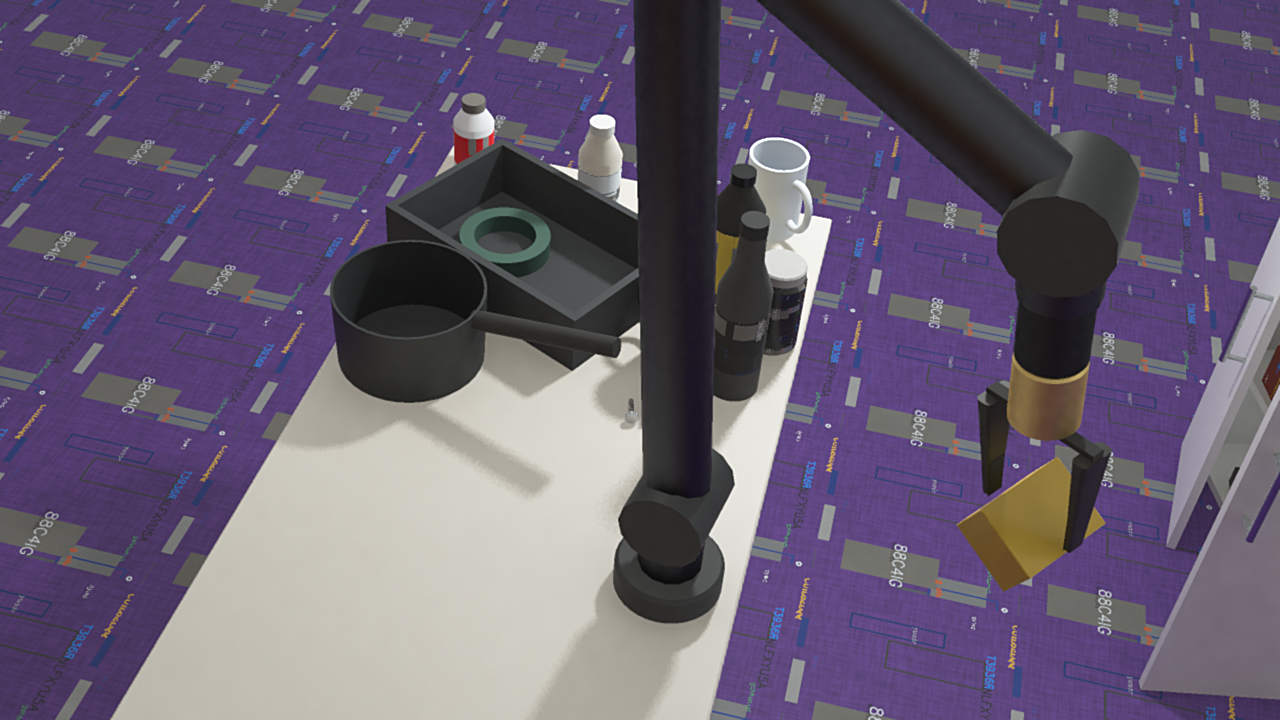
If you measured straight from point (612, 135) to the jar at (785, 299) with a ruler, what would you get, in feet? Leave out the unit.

1.0

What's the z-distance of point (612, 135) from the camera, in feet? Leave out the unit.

6.1

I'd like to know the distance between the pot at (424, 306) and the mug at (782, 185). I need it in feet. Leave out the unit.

1.5

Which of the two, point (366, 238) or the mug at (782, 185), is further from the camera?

point (366, 238)

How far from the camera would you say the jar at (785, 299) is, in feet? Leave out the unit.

5.6

